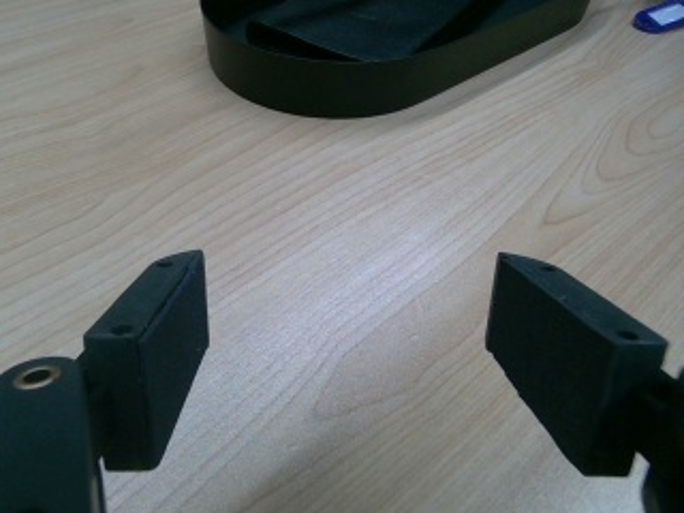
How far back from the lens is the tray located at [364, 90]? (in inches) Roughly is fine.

That's 9 inches.

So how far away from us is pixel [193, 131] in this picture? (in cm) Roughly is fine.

I'd say 23 centimetres.

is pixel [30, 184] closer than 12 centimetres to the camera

No

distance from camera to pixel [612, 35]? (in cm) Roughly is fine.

Estimated at 32 centimetres.

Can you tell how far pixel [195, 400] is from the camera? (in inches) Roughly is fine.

Approximately 6 inches.

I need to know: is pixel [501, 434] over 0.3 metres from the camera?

No

